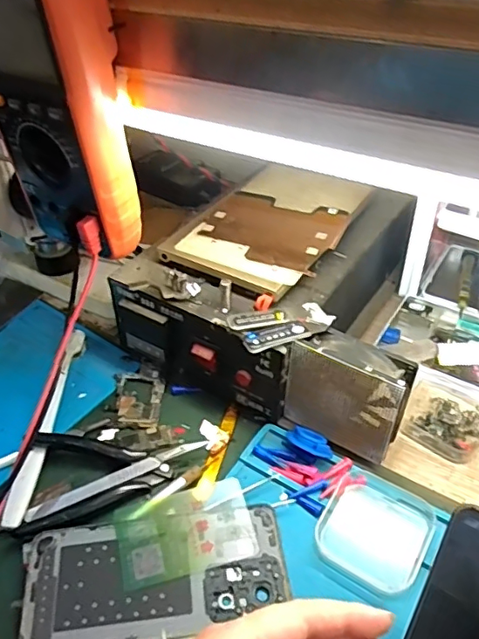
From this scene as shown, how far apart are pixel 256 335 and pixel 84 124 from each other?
0.17 m

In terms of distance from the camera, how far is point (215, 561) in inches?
13.35

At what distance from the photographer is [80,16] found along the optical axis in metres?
0.26

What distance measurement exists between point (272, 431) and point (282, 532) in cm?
8.2

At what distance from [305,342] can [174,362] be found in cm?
12.4

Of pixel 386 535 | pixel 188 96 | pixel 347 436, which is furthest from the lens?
pixel 347 436

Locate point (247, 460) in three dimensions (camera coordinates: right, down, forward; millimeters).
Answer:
(6, 104, 400)

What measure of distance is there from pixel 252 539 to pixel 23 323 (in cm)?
31.1

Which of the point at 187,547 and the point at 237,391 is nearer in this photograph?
the point at 187,547

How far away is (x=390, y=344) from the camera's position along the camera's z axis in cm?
49.2

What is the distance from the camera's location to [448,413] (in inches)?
16.26

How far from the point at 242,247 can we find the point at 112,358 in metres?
0.16

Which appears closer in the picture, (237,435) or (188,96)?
(188,96)

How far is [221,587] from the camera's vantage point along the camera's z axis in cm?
33.0

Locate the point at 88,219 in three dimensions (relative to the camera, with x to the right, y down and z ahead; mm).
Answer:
(-97, -64, 344)

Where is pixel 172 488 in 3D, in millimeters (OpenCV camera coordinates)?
(-47, 119, 380)

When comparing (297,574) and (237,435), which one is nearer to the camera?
(297,574)

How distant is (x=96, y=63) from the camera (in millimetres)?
284

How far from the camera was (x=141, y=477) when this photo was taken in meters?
0.39

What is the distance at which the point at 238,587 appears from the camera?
0.33m

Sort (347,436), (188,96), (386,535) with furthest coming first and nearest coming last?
(347,436) > (386,535) > (188,96)

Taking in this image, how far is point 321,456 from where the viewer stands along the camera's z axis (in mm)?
386

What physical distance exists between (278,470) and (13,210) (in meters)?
0.31
